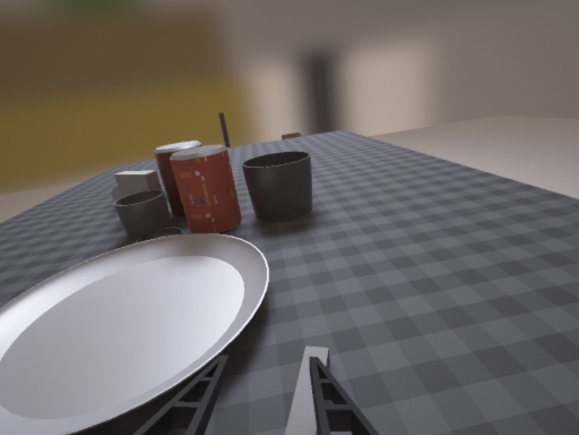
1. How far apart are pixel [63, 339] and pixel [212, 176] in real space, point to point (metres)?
0.217
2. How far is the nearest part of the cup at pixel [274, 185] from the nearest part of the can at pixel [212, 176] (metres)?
0.015
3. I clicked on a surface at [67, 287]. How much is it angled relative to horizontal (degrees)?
28
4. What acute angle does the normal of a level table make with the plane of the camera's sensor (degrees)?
22
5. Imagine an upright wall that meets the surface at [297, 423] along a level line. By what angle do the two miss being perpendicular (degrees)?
0
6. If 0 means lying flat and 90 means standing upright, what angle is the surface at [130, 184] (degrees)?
90
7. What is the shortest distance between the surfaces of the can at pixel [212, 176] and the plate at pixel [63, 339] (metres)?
0.030
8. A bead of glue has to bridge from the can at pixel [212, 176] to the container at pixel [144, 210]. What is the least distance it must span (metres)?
0.036
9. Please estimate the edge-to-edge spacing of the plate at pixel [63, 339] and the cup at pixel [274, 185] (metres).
0.084
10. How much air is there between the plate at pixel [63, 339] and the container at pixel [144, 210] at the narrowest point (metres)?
0.064
